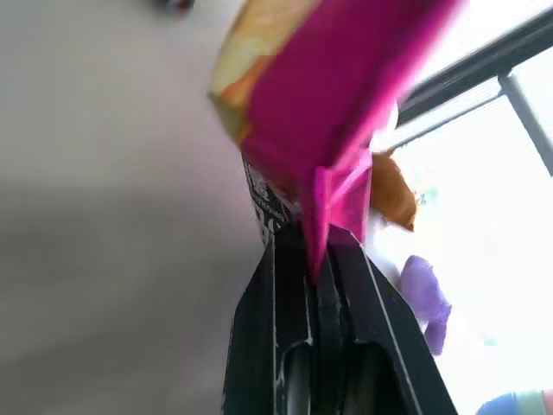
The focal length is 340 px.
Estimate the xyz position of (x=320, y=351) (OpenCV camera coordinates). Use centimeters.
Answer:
(0.8, 2.4, 5.8)

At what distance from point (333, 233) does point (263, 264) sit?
0.018m

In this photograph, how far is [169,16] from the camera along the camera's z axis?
0.206 m

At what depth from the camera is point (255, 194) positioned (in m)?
0.106

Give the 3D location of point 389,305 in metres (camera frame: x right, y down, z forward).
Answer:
(0.021, 0.018, 0.062)

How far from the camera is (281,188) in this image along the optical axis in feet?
0.263

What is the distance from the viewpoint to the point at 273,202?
0.308ft

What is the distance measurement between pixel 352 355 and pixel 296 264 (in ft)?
0.062

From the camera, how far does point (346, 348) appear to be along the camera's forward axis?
0.188 ft

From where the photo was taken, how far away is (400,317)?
0.061m

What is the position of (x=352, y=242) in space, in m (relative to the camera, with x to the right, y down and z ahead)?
(0.017, 0.008, 0.073)

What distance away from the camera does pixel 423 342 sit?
59mm

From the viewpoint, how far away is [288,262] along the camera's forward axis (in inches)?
2.67

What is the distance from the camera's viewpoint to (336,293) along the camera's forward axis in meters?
0.064
